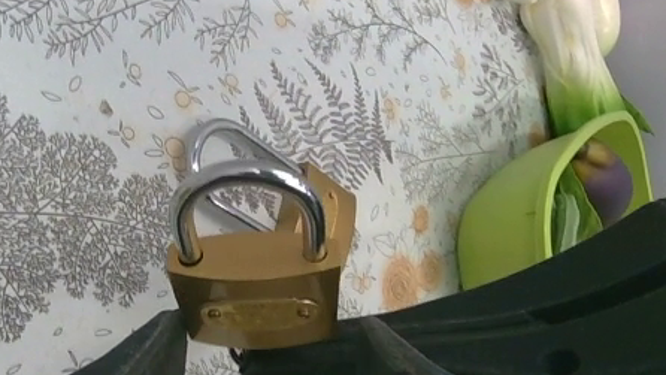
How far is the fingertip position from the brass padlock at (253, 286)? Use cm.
1.7 cm.

